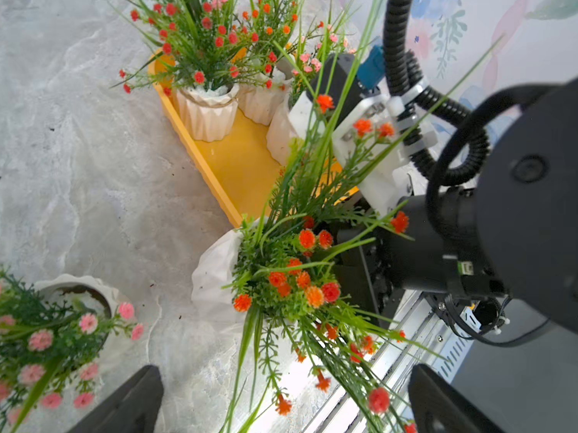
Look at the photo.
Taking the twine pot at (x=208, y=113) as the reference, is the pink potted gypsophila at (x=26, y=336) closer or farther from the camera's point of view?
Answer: closer
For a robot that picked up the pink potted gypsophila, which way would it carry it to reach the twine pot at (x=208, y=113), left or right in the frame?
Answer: right
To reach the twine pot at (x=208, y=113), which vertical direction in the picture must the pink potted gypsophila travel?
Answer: up
